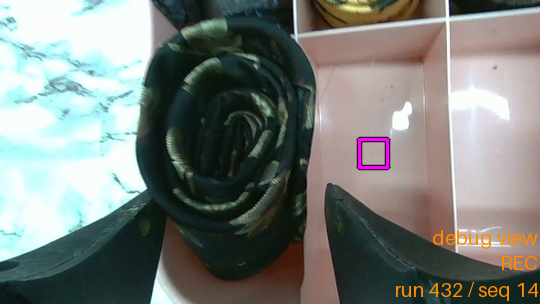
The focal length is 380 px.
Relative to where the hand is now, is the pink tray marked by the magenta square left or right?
Right
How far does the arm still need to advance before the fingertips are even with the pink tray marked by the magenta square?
5.5 cm
